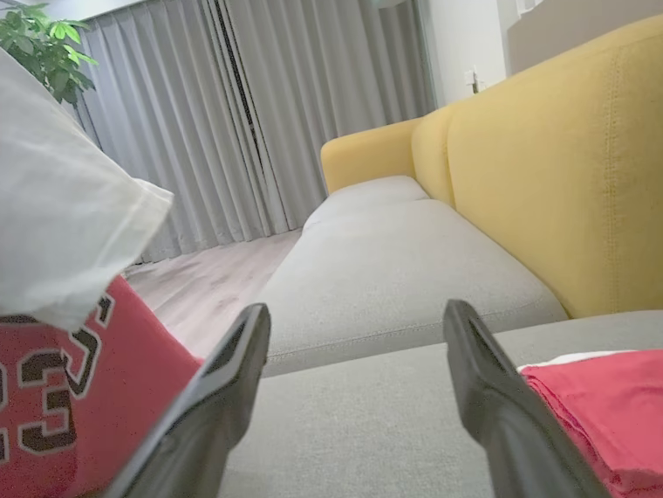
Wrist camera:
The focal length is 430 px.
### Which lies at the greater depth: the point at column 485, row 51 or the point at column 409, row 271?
The point at column 485, row 51 is deeper.

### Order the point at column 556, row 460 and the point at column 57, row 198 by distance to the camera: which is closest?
Going with the point at column 556, row 460.

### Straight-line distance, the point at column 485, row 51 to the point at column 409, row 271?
That's roughly 162.1 centimetres.

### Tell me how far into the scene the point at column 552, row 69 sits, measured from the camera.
Looks like 69.5 centimetres.

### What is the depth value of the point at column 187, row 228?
Its depth is about 405.4 centimetres.

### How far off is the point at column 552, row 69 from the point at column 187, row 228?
About 376.1 centimetres, straight-line.

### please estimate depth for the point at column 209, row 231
404.1 centimetres or so.

